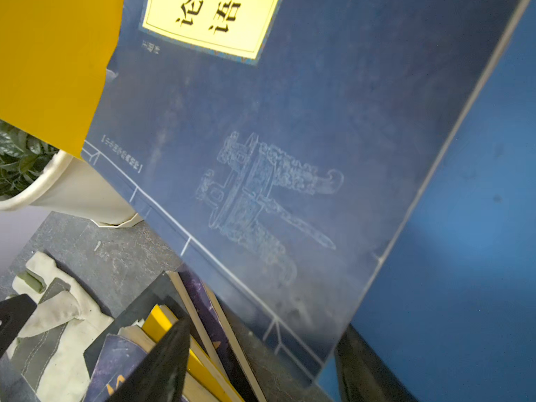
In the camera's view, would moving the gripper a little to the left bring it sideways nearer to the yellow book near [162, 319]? yes
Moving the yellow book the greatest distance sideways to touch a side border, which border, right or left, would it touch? right
